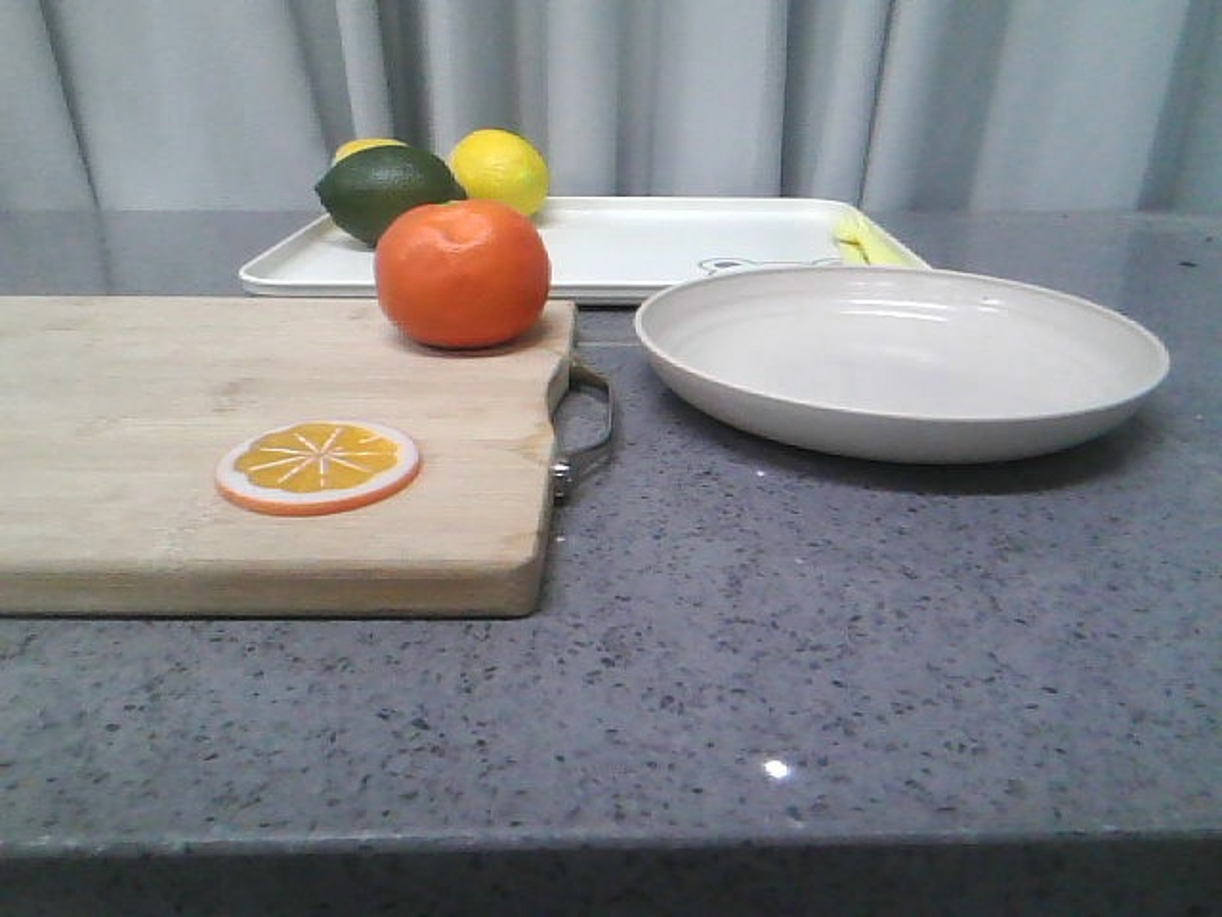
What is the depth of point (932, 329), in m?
0.438
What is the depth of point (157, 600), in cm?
23.4
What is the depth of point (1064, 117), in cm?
76.7
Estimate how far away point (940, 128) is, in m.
0.767
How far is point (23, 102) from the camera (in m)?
0.711
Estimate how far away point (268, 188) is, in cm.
74.9
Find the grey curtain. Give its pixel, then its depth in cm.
(890, 104), 73.4 cm
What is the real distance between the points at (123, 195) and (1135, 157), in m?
0.815
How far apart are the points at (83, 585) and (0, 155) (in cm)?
65.9
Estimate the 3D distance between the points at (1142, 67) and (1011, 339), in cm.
46.9
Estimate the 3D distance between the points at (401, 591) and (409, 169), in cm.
41.4
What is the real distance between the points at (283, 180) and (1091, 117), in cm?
64.9
